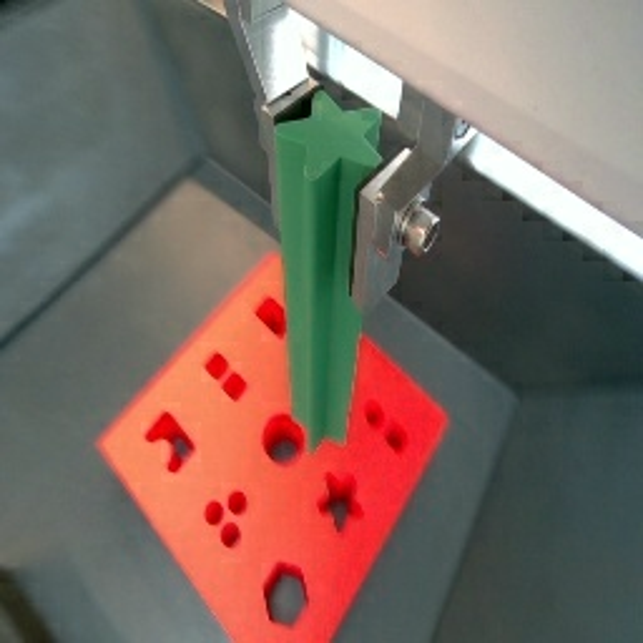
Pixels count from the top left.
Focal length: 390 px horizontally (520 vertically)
**So how far away from us is pixel (264, 606) in this picture?
[A] 595 mm
[B] 1170 mm
[C] 154 mm
[D] 303 mm**
D

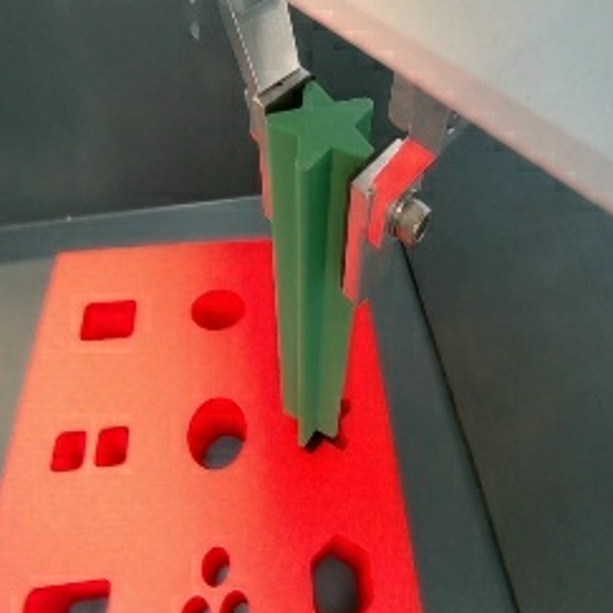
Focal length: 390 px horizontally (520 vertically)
**So how far away from us is pixel (218, 541) in this picture?
[A] 215 mm
[B] 130 mm
[C] 588 mm
[D] 355 mm**
A

